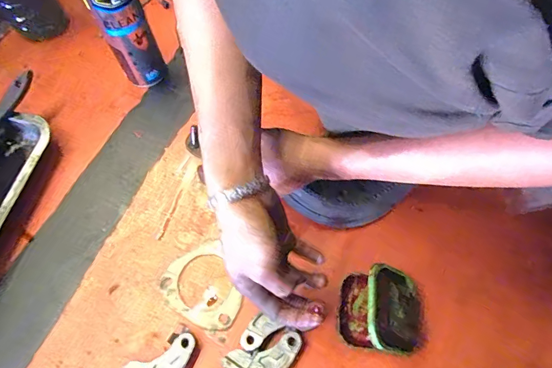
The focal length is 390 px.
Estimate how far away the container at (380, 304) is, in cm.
41.3
